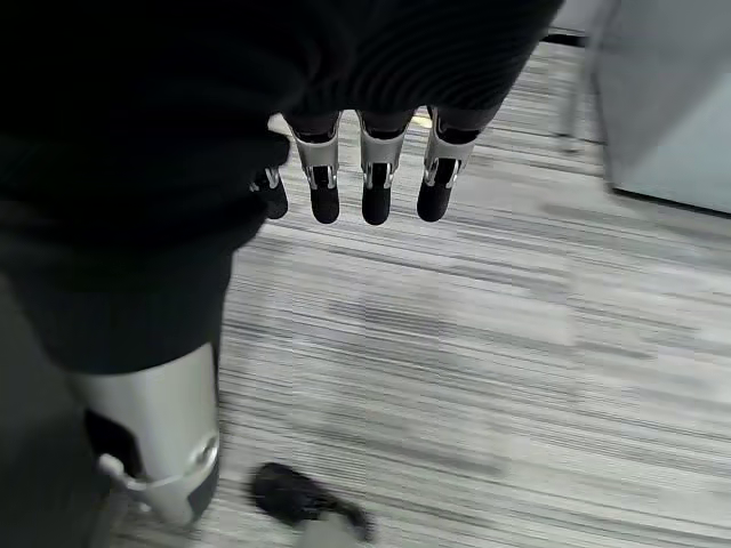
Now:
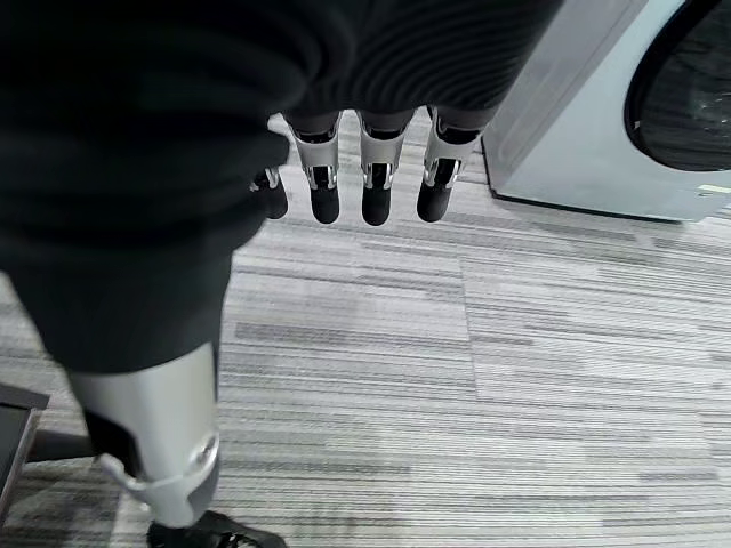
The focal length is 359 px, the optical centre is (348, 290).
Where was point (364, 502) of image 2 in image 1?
[448, 498]
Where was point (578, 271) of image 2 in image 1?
[713, 283]
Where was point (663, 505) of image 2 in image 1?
out of view
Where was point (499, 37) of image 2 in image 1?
on the gripper
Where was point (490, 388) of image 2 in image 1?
[597, 402]
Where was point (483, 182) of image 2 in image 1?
[600, 174]
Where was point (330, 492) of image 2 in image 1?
[413, 480]
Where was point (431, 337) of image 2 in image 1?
[531, 337]
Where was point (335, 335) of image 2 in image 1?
[424, 322]
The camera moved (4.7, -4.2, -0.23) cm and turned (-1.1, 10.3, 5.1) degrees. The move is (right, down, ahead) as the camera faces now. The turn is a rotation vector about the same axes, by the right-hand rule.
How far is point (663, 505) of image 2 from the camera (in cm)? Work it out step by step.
In image 1: out of view, so can't triangulate
Depth: about 58.6 cm
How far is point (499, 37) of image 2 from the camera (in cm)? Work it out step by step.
In image 1: it moves with the camera, so can't triangulate
Depth: about 6.5 cm
